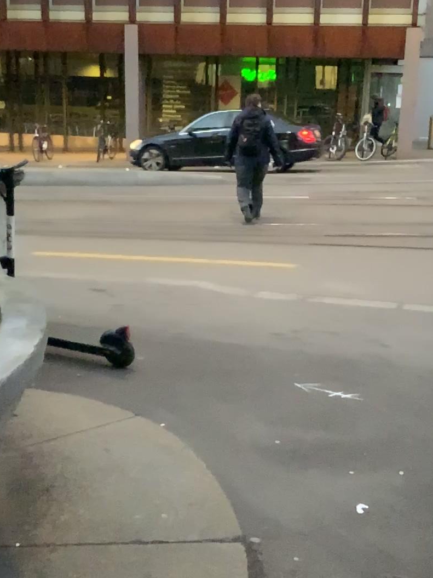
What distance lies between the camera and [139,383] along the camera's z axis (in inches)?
191

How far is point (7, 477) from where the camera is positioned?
11.8 ft

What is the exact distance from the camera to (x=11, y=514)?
3.28m

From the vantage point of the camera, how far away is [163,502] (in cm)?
345

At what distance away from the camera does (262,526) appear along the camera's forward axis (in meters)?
3.27

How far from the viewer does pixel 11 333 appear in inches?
113

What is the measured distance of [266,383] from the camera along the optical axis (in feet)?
16.0
